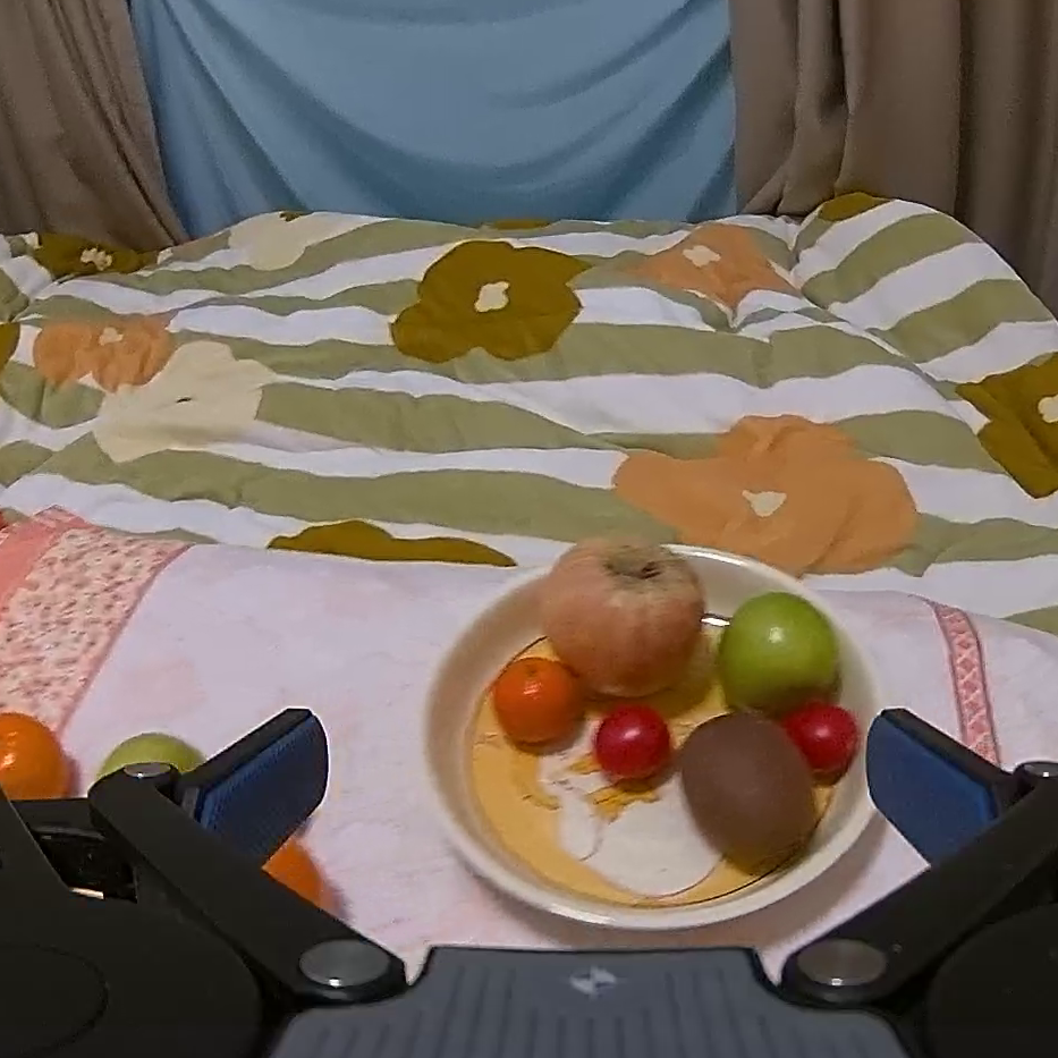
<question>If the arm slides the small mandarin at (539,700) to the left in the image, does that move it away from or toward the green apple at (777,654)?</question>
<answer>away from</answer>
<question>Tap the small mandarin at (539,700) on its side nearest the brown kiwi. Does it scoot left or right as the camera sees it?</question>
<answer>left</answer>
<question>Laying a cloth over one half of the frame, right or left, which half leaves the green apple at (777,654) covered?</question>
<answer>right</answer>
<question>Ranked by vertical place in the image, with rank 1 nearest the top edge, which of the large reddish apple at (624,620) or the brown kiwi has the higher-numbered rank?</question>
<answer>the brown kiwi</answer>
<question>The brown kiwi sits toward which compass direction, east or west, if this photo was taken with the camera level and looking north?</question>
<answer>east</answer>
